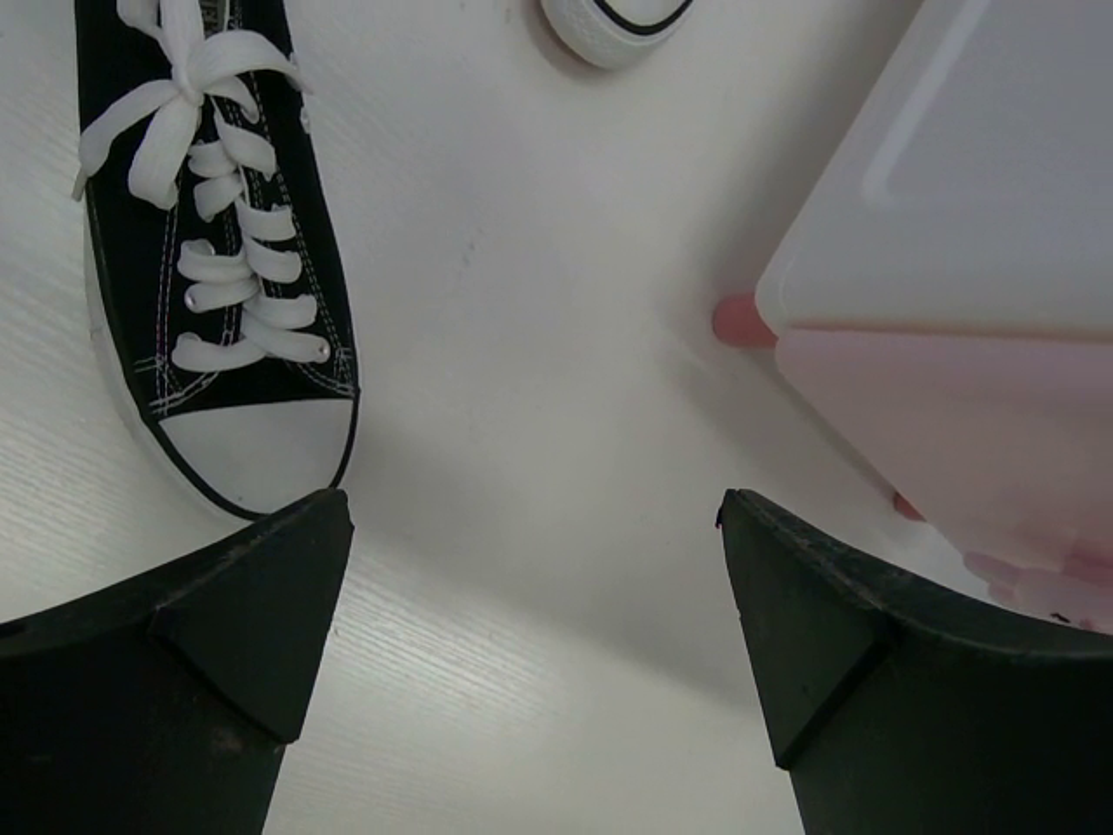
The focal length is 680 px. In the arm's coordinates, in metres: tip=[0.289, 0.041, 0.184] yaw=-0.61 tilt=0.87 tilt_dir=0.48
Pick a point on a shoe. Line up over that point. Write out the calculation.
Shoe: at (214, 273)
Where the gripper would land: (358, 414)
Gap right in the image ≈ -0.056 m
Gap up in the image ≈ 0.056 m
Image right, in the arm's axes = (cos(yaw), sin(yaw)) = (cos(-0.61), sin(-0.61)) = (0.820, -0.573)
Image up, in the arm's axes = (-sin(yaw), cos(yaw)) = (0.573, 0.820)
Move = gap right * image right + gap up * image up = -0.056 * (0.820, -0.573) + 0.056 * (0.573, 0.820) = (-0.014, 0.078) m
Target = tip + move = (0.289, 0.041) + (-0.014, 0.078) = (0.275, 0.119) m
Distance to move = sqrt((-0.014)^2 + 0.078^2) = 0.079 m
Lined up to begin with (within 0.02 m)? 0.079 >= 0.02, so no
